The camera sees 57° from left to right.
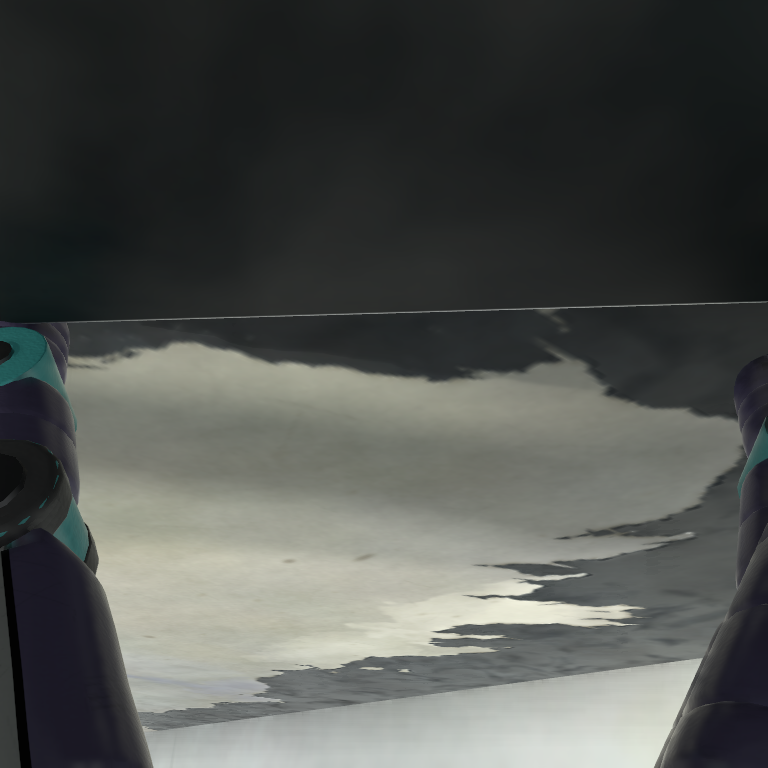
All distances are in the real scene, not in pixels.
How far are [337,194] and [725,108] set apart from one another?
0.042 meters

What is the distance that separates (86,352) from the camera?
15.1cm

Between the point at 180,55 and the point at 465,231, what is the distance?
0.123 ft

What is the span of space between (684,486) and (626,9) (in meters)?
0.158

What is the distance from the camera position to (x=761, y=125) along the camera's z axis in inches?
2.84

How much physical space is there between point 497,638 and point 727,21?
1.133ft

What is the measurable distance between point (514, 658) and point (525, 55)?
1.295ft

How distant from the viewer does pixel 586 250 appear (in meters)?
0.089

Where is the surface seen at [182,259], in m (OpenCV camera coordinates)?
(-0.027, -0.017, 0.094)

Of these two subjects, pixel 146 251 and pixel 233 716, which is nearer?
pixel 146 251

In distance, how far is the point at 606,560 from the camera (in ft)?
0.825

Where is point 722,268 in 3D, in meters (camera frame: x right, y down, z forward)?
(0.043, -0.015, 0.091)

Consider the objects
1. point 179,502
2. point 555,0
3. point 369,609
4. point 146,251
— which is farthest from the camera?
point 369,609

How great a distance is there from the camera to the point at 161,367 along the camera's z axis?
0.508 ft

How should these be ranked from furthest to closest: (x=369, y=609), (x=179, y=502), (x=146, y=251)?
(x=369, y=609), (x=179, y=502), (x=146, y=251)

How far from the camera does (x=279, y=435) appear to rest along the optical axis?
7.09 inches

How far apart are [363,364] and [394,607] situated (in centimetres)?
20.2

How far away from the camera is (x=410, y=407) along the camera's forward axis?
16.5 centimetres

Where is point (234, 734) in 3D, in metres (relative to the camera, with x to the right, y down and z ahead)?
(-0.169, 0.396, 0.801)

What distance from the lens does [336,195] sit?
8.3cm

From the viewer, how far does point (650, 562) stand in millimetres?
251

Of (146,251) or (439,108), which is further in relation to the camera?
(146,251)

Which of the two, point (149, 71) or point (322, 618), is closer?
point (149, 71)
